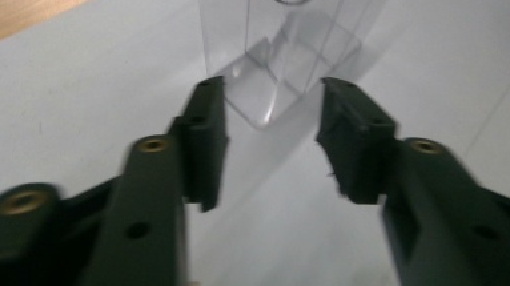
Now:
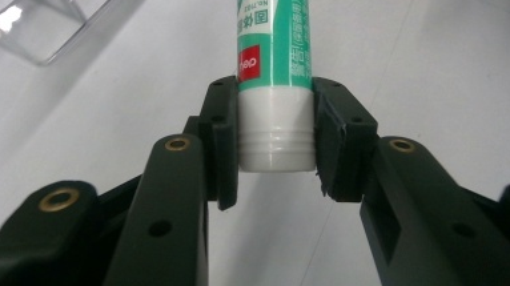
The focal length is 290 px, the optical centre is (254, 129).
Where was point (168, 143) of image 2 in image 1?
on the gripper
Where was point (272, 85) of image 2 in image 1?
moved
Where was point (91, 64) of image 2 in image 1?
[305, 139]
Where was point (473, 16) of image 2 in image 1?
out of view
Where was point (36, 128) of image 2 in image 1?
[252, 194]
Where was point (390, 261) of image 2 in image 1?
on the gripper
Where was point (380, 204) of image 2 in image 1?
on the gripper
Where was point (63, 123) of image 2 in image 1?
[277, 195]
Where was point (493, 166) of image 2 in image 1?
out of view
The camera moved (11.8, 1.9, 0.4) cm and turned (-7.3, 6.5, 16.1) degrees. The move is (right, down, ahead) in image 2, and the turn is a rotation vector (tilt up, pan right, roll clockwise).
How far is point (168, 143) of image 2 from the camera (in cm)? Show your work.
Match in image 1: it moves with the camera, so can't triangulate
Depth ≈ 7.1 cm
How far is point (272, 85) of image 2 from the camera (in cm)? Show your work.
Match in image 1: it moved, so can't triangulate
Depth ≈ 8.4 cm
